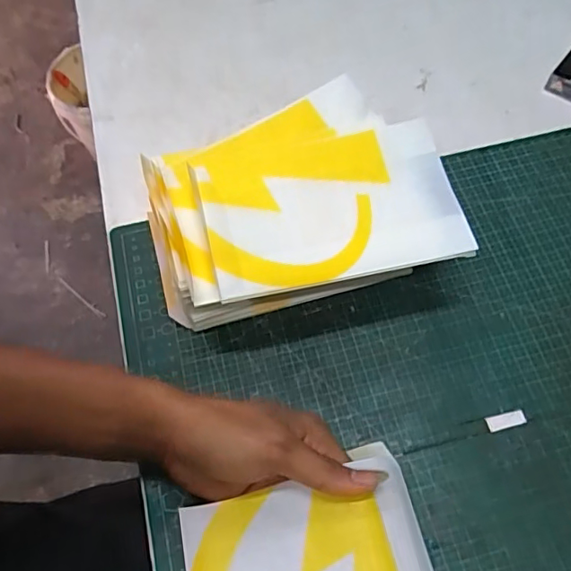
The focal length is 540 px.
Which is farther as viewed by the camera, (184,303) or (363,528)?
(184,303)

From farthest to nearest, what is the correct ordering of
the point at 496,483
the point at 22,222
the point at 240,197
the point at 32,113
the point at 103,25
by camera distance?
the point at 32,113, the point at 22,222, the point at 103,25, the point at 240,197, the point at 496,483

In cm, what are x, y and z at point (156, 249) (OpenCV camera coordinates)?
(-10.7, -2.8, 45.6)

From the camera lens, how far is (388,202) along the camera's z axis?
1.297 ft

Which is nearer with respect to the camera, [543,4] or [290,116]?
[290,116]

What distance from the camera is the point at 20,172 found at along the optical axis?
1.542 metres

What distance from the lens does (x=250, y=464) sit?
28.5 centimetres

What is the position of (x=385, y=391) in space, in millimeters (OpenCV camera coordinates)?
(74, 79, 391)

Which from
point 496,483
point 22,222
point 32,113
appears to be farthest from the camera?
point 32,113

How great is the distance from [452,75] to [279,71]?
0.561 ft

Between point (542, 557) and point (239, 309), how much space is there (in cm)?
26.8

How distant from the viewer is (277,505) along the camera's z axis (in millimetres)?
301

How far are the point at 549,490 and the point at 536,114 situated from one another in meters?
0.344

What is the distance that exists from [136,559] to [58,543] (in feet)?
0.214

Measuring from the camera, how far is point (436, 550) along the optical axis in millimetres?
333

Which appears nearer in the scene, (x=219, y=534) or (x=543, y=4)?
(x=219, y=534)

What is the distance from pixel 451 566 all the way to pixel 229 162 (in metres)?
0.323

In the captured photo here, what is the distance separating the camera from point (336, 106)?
17.94 inches

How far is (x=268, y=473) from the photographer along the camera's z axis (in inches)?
11.31

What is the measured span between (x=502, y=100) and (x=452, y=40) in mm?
87

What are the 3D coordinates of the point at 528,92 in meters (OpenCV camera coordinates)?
(0.230, -0.179, 0.532)

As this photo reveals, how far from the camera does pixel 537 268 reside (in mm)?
437

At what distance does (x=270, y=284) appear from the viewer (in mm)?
362
